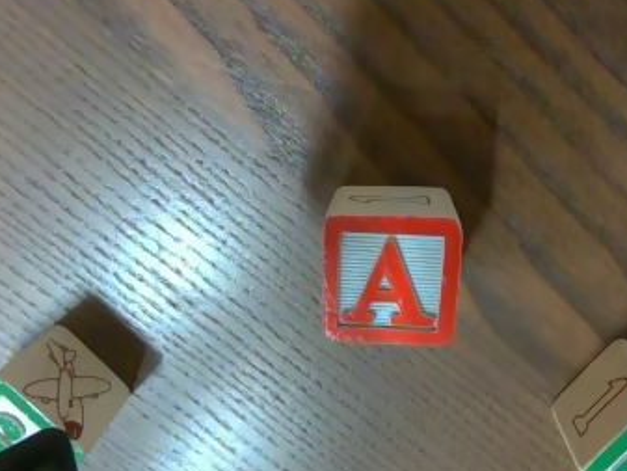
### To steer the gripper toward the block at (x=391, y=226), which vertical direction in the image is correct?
up

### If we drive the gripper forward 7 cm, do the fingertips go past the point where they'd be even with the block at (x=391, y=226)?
yes

